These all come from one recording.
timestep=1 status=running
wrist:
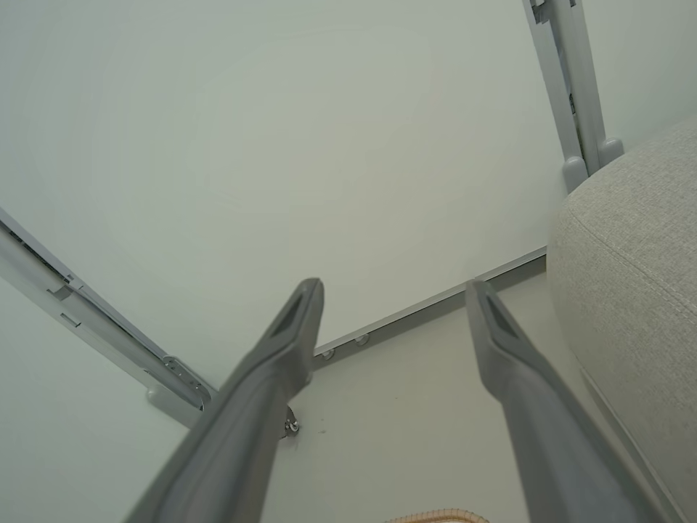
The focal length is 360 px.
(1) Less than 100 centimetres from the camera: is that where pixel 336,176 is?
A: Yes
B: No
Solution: A
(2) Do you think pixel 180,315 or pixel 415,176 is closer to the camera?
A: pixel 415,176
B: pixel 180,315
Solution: A
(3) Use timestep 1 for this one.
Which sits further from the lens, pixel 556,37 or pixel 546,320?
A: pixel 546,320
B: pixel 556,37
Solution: A
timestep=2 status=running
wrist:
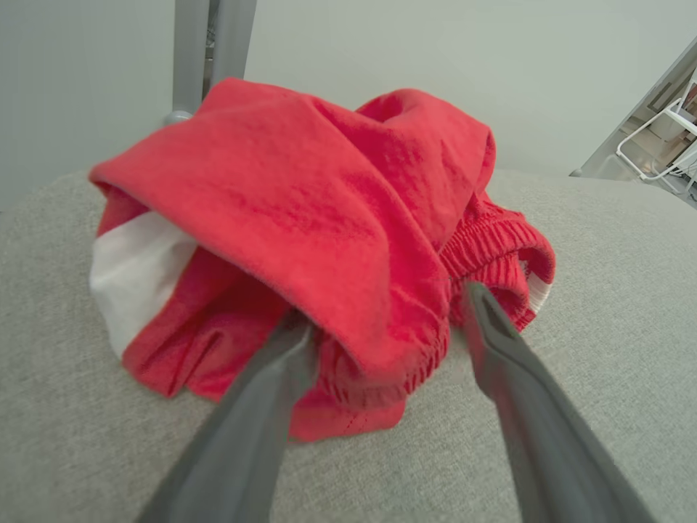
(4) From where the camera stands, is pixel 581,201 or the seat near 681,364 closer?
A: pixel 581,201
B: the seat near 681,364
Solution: B
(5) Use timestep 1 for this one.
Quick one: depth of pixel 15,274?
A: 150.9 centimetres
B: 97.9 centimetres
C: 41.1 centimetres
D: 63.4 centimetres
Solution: D
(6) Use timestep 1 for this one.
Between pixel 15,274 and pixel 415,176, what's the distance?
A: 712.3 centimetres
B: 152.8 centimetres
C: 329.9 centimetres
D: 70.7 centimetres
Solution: D
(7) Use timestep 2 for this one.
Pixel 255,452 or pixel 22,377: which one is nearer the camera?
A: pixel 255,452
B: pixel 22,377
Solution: A
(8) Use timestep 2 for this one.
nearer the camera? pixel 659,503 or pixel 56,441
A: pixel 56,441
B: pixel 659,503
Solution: A
